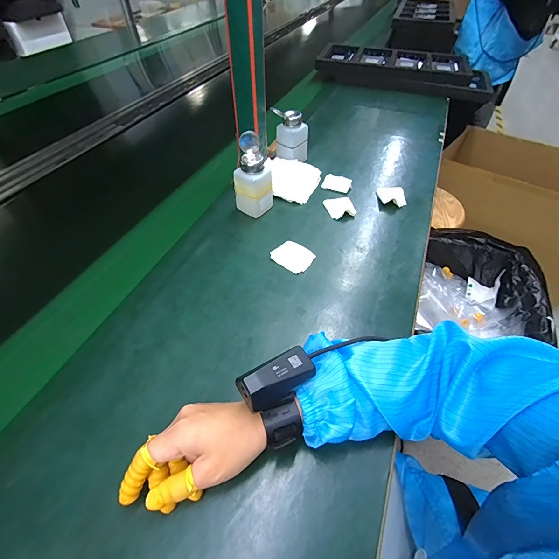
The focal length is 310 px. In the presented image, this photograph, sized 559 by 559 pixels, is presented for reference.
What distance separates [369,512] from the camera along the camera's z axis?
0.944 feet

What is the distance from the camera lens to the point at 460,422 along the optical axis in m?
0.277

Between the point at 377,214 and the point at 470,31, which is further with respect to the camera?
the point at 470,31

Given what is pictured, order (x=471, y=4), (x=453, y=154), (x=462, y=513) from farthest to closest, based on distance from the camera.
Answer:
(x=453, y=154)
(x=471, y=4)
(x=462, y=513)

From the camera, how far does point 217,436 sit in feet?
0.888

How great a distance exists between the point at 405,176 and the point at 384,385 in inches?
19.90

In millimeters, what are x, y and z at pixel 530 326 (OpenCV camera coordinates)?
(490, 92, 607)

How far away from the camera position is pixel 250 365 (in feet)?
1.256

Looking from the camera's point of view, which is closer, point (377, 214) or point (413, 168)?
point (377, 214)

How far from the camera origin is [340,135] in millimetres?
779

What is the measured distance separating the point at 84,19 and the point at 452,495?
2426 millimetres

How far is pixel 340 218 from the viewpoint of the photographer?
564 mm

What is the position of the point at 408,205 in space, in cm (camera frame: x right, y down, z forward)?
(24.6, -14.2, 59.1)

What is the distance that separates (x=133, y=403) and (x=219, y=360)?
0.105 meters

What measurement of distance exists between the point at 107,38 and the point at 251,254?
205.2 cm

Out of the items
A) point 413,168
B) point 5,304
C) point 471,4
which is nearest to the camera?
point 413,168

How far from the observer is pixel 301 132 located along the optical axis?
628mm

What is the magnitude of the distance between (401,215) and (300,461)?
0.447 metres

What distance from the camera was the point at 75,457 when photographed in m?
0.316

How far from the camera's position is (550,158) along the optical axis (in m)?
1.152

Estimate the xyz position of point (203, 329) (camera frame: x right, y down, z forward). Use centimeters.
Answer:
(-10.2, 6.7, 41.6)

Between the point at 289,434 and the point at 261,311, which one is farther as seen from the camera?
the point at 261,311

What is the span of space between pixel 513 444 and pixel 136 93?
8.114ft
